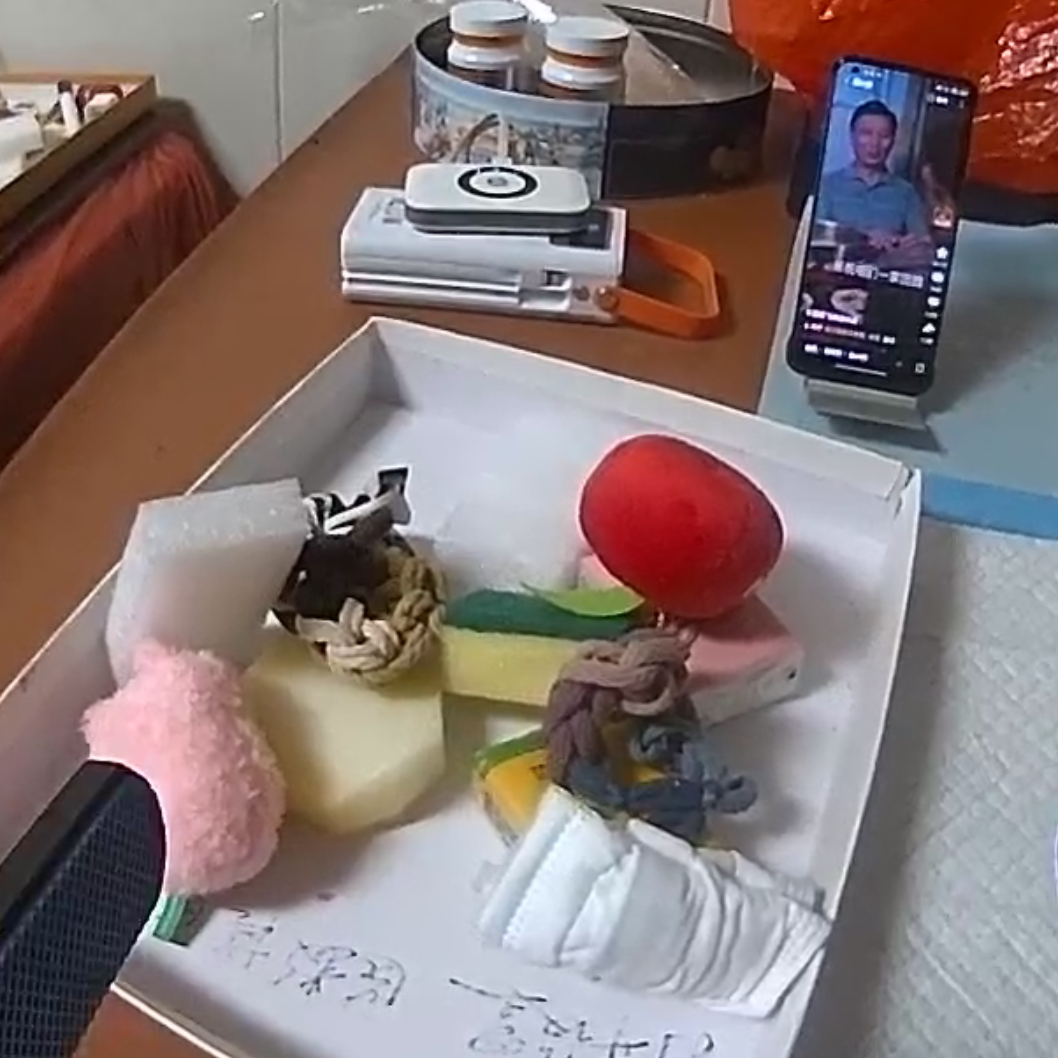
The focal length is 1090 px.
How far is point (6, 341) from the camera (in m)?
0.682
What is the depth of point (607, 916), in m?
0.256
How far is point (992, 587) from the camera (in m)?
0.441
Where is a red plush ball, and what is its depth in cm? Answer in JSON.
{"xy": [668, 515], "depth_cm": 33.5}
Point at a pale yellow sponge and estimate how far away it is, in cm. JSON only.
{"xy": [364, 753], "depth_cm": 31.7}
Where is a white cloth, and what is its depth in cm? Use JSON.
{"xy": [619, 904], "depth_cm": 25.6}
